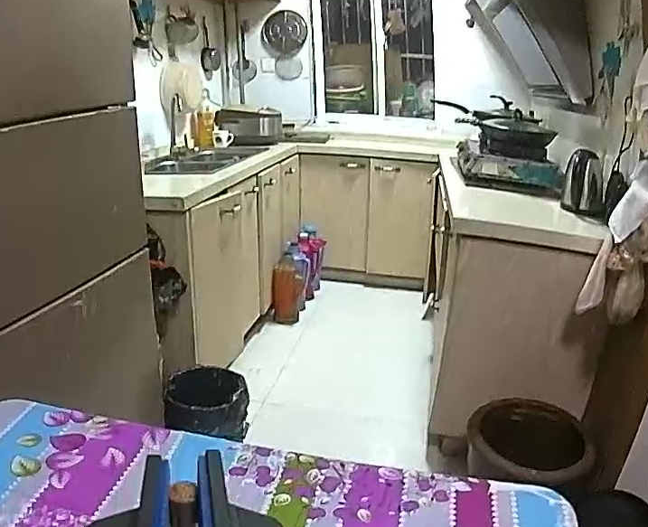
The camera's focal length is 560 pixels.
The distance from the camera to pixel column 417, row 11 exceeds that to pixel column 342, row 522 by 2.7 m.
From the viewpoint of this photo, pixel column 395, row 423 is 1.9 m away.
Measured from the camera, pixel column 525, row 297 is 1.5 m away.
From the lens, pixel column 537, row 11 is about 1.8 m away.
